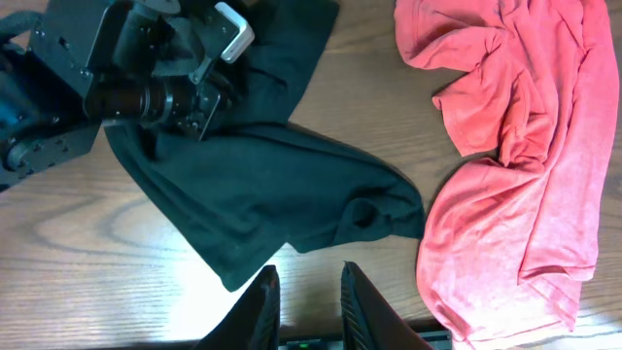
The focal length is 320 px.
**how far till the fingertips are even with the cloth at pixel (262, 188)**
11.4 in

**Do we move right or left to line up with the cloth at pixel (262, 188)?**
left

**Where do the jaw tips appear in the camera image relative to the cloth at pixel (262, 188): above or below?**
below

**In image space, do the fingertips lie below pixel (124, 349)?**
no

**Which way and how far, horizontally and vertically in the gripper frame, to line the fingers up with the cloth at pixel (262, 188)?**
left by 2.4 in / down by 4.5 in

